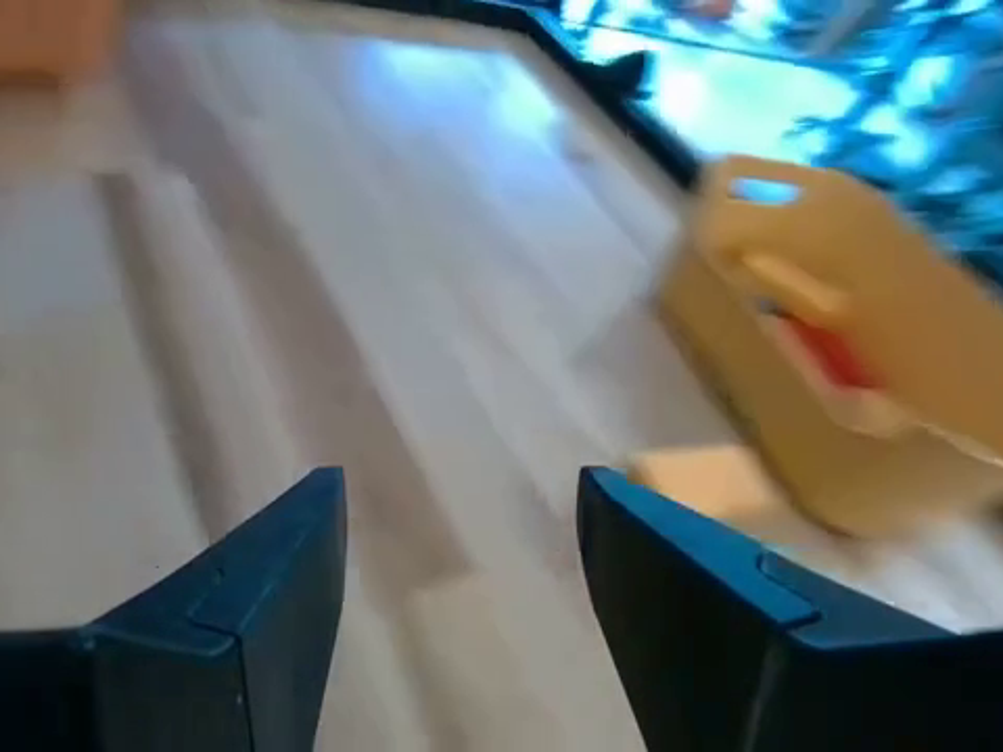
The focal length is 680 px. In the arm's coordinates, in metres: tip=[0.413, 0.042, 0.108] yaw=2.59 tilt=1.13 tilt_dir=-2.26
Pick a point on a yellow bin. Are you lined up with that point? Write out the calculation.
Yellow bin: at (966, 366)
Going straight down, the gripper lands at: (325, 717)
Gap right in the picture: about 0.320 m
Gap up in the picture: about 0.188 m
Picture right, in the arm's axes = (cos(yaw), sin(yaw)) = (cos(2.59), sin(2.59)) = (-0.852, 0.524)
Picture up, in the arm's axes = (-sin(yaw), cos(yaw)) = (-0.524, -0.852)
Move = gap right * picture right + gap up * picture up = 0.320 * (-0.852, 0.524) + 0.188 * (-0.524, -0.852) = (-0.371, 0.008) m
Target = tip + move = (0.413, 0.042) + (-0.371, 0.008) = (0.042, 0.050) m
Length of the move = sqrt((-0.371)^2 + 0.008^2) = 0.371 m
Lined up (within 0.02 m)? 0.371 >= 0.02, so no
